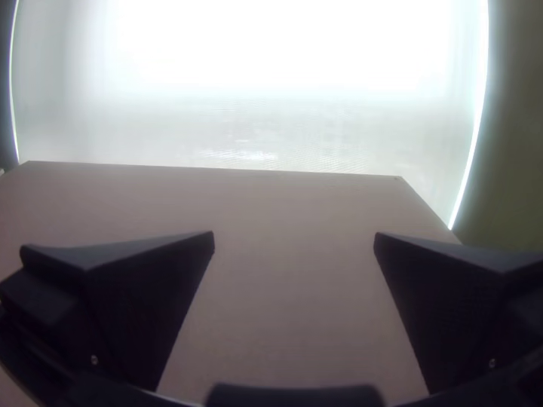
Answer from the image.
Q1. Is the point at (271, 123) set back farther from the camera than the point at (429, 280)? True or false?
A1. true

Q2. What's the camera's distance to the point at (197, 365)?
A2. 17.7 cm

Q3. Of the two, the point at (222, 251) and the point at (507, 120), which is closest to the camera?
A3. the point at (222, 251)

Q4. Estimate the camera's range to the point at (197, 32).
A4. 54.6 cm

